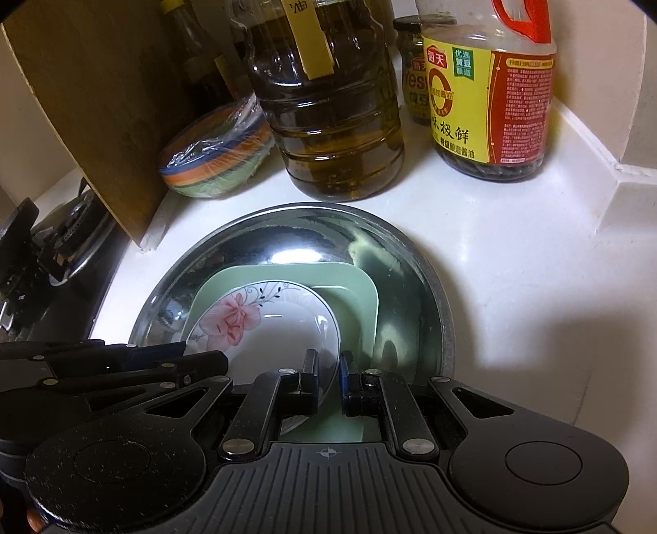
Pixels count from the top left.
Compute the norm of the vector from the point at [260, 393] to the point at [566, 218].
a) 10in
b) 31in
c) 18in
a
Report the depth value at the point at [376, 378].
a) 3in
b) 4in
b
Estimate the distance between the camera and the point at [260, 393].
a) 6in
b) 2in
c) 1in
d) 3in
d
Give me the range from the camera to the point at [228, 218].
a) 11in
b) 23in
a
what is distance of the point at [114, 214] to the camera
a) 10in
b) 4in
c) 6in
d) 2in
a
